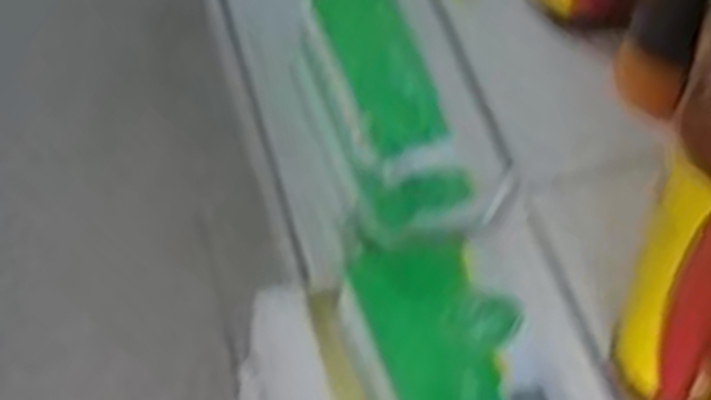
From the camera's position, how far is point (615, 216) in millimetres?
653

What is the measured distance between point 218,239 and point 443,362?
0.524 m

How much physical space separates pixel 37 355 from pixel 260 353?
328mm

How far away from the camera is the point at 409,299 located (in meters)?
0.886

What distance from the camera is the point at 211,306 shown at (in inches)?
50.05

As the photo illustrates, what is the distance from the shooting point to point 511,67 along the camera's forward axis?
762mm

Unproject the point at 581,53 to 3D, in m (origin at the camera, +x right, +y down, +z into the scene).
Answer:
(0.127, -0.082, 0.754)

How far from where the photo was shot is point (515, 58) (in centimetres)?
76.4

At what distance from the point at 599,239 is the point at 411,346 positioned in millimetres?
237

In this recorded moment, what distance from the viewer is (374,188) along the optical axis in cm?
96.7

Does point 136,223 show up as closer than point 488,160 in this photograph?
No

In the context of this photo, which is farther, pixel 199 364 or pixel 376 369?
pixel 199 364

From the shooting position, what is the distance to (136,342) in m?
1.237

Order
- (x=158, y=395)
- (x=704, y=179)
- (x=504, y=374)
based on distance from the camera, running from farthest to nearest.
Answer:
(x=158, y=395)
(x=504, y=374)
(x=704, y=179)

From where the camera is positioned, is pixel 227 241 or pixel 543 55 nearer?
pixel 543 55

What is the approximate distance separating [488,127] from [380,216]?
230 mm

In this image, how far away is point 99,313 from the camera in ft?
4.112

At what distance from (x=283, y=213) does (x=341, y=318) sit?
294 mm

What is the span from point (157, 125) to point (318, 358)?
59.8cm

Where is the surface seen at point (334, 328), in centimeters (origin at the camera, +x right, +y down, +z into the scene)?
(-1.4, 8.8, 92.7)

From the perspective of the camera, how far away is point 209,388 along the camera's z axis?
1.230 meters

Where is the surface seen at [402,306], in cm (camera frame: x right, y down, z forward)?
(3.1, 6.9, 88.3)

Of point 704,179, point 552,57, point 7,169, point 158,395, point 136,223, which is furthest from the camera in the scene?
point 7,169
